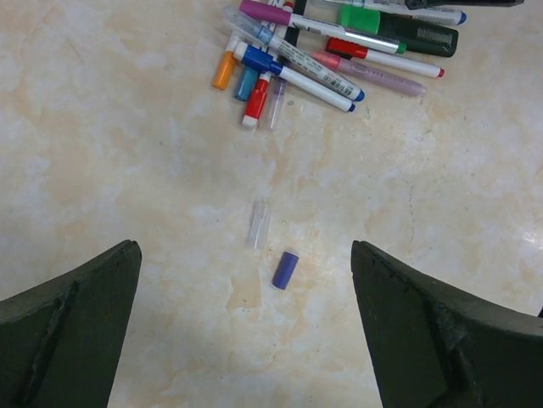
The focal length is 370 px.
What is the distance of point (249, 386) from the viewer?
1.029ft

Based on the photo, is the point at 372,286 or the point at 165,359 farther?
the point at 165,359

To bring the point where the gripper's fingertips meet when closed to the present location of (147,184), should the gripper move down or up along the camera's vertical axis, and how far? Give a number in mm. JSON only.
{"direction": "up", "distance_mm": 35}

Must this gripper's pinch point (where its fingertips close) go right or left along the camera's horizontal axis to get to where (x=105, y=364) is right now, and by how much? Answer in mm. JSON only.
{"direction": "left", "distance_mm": 40}

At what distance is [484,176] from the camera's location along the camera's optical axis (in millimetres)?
342

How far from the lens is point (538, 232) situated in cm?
34.9

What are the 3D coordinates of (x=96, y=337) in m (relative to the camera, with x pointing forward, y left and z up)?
(0.102, 0.051, -0.039)

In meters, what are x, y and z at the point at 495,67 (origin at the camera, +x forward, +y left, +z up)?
(0.343, -0.201, 0.123)

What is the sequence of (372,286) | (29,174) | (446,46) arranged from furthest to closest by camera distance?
(446,46) > (29,174) > (372,286)

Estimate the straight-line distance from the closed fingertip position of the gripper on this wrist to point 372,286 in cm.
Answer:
5.1

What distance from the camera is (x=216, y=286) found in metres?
0.310

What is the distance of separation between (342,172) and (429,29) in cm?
14.2

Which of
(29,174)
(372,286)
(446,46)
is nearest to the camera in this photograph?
(372,286)

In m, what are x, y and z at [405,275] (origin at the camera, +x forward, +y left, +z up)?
(0.107, -0.038, -0.020)

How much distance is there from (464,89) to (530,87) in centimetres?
6.3

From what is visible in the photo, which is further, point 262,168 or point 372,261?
point 262,168

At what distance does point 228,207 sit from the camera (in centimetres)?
31.1

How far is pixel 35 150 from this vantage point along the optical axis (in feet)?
0.948

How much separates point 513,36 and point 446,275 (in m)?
0.224

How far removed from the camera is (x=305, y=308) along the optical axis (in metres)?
0.320

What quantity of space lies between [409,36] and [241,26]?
143 mm

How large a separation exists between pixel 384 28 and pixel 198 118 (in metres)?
0.174

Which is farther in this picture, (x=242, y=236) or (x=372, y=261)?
(x=242, y=236)

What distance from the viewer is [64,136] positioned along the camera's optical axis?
0.959ft

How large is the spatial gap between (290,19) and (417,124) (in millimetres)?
142

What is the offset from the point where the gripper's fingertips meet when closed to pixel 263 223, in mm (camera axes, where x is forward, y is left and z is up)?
(165, -4, 3)

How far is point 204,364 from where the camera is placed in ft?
1.012
